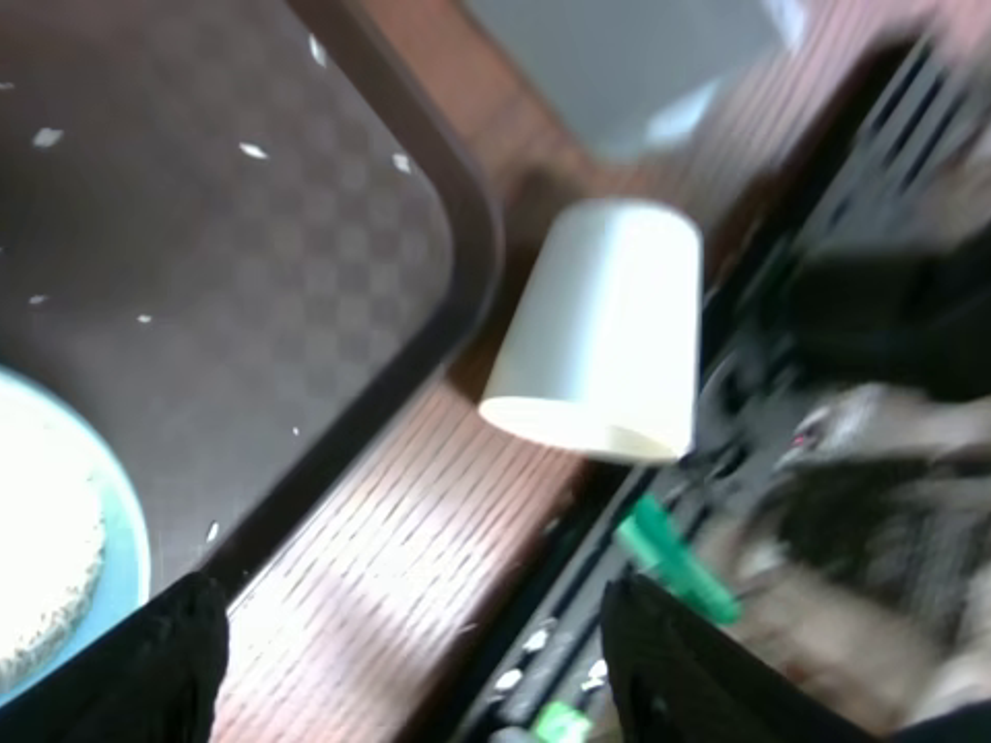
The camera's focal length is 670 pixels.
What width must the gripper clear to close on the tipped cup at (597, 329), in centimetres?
6.5 centimetres
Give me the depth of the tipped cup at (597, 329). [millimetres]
223 millimetres
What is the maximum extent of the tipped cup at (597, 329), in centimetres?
10.3 centimetres
